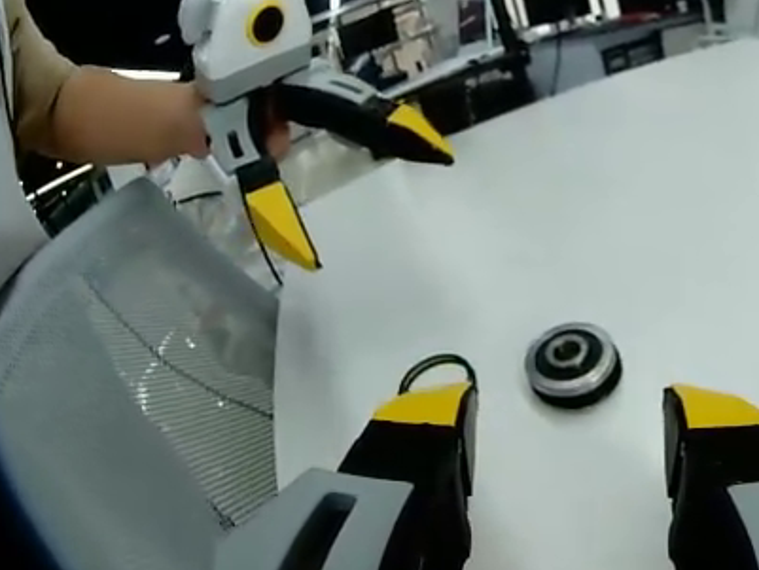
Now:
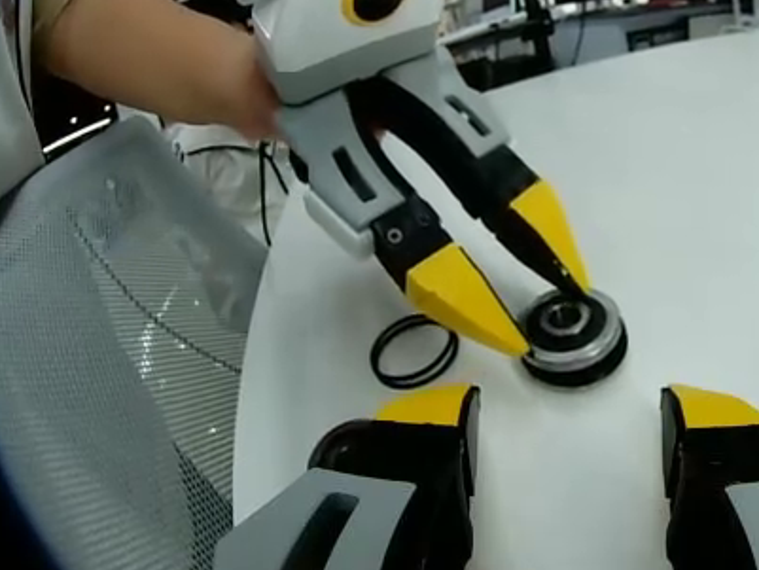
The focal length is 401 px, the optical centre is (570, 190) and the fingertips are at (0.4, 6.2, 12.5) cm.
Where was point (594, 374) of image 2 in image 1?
[595, 396]
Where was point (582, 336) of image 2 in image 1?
[582, 366]
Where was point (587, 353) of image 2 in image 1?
[588, 379]
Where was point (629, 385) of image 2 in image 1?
[626, 405]
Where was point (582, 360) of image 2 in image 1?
[583, 386]
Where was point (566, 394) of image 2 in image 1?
[571, 415]
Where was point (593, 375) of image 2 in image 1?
[594, 398]
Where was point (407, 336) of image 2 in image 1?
[430, 373]
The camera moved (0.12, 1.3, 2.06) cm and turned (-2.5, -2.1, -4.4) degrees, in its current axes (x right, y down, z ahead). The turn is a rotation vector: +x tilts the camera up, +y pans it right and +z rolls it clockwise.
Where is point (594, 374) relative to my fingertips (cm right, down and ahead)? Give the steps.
In image 1: (595, 396)
Lens distortion: too large to triangulate
Depth by eye ≈ 13.6 cm
Right of the camera ≈ 0.9 cm
Down from the camera ≈ 6.8 cm
Offset = (right, down, depth) − fingertips = (0.9, 6.8, 13.6) − (0.4, 6.2, 12.5) = (0.5, 0.6, 1.1) cm
Between the fingers? maybe
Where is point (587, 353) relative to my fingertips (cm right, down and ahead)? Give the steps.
In image 1: (588, 379)
Lens distortion: too large to triangulate
Depth by eye ≈ 13.4 cm
Right of the camera ≈ 0.6 cm
Down from the camera ≈ 5.8 cm
Offset = (right, down, depth) − fingertips = (0.6, 5.8, 13.4) − (0.4, 6.2, 12.5) = (0.2, -0.4, 0.9) cm
Between the fingers? maybe
